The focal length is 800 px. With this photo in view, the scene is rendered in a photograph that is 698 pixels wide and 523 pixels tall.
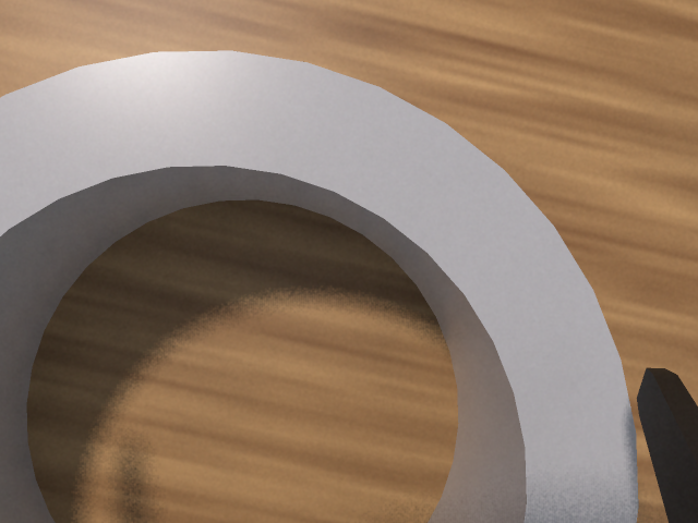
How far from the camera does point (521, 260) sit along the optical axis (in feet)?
0.315

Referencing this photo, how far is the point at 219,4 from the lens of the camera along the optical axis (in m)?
0.143

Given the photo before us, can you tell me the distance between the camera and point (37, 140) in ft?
0.309

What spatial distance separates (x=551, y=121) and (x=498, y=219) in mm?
56

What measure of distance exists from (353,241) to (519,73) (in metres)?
0.043

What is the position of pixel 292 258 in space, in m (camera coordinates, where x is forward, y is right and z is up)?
(0.143, -0.010, 0.000)

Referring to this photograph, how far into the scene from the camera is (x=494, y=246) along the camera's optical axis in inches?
3.77

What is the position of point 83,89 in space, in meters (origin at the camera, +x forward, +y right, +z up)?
(0.094, -0.031, 0.020)

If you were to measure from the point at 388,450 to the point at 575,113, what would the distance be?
69mm

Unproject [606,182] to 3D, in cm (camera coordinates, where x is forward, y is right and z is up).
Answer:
(14.5, 4.7, 1.4)

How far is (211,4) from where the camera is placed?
0.468 feet

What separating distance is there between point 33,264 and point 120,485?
0.157 feet

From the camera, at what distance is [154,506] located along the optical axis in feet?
0.465

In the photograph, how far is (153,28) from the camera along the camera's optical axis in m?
0.142

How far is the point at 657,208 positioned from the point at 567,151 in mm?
19

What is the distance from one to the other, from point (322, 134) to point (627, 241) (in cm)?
7.4

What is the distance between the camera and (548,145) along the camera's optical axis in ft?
0.475

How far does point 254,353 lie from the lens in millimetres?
143
